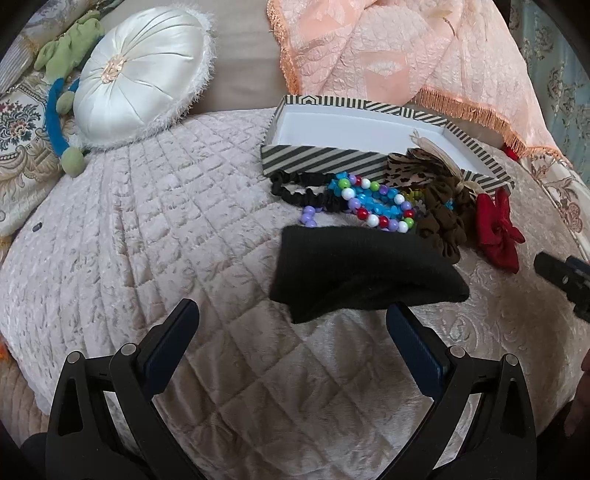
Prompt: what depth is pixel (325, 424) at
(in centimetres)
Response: Around 8.7 centimetres.

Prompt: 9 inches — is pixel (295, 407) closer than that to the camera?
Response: Yep.

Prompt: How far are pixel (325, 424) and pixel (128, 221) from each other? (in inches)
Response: Around 9.3 inches.

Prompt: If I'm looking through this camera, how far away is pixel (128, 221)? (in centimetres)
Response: Around 18.6 centimetres.

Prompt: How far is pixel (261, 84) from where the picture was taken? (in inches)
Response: Around 17.1 inches.

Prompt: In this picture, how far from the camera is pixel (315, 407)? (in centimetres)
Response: Around 9.4 centimetres.

